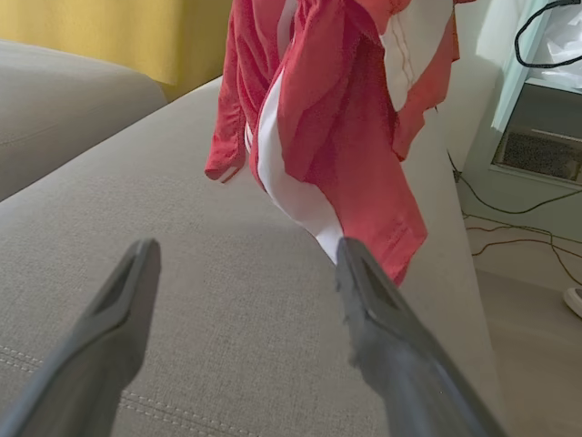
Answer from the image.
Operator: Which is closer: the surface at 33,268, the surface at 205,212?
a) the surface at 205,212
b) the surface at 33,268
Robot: b
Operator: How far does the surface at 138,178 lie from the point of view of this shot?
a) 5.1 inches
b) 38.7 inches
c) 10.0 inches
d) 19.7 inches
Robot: d
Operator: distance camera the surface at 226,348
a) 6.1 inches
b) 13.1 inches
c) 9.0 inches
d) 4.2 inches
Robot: b
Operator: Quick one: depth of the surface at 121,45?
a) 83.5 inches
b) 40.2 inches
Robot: b
